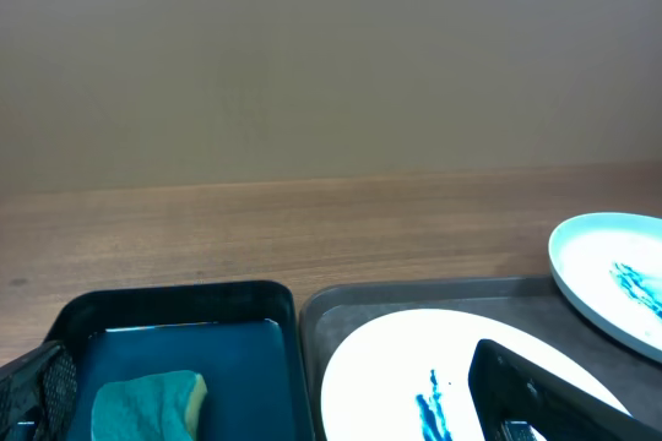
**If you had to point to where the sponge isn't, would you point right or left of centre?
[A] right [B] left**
[A] right

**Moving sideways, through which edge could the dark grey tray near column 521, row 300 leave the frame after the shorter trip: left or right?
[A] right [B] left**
[A] right

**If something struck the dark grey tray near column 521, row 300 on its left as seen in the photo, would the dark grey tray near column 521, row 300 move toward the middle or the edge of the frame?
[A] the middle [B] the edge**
[B] the edge

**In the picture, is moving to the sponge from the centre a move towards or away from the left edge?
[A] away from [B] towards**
[B] towards

